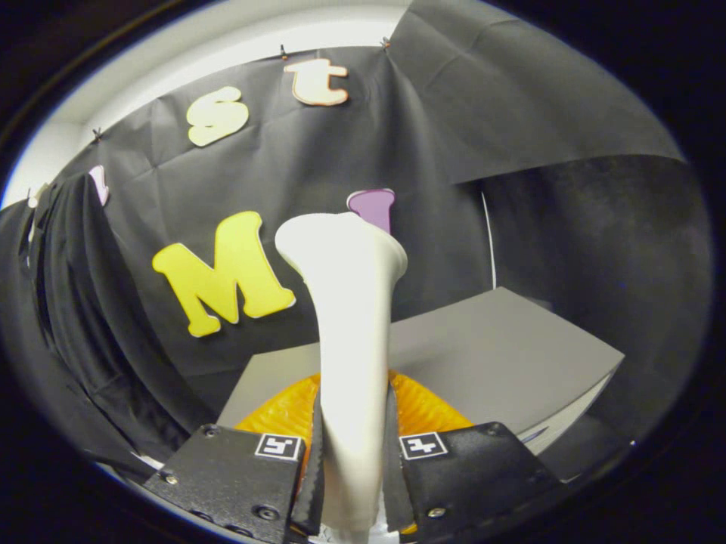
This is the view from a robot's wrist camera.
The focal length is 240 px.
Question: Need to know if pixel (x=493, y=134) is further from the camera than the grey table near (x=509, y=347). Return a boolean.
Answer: true

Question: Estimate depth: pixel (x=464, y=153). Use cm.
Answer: 52.4

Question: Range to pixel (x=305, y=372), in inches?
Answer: 13.7

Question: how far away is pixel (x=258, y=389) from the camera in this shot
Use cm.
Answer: 31.3

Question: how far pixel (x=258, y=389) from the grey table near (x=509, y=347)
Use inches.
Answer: 14.9

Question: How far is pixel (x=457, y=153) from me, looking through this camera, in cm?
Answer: 55.4

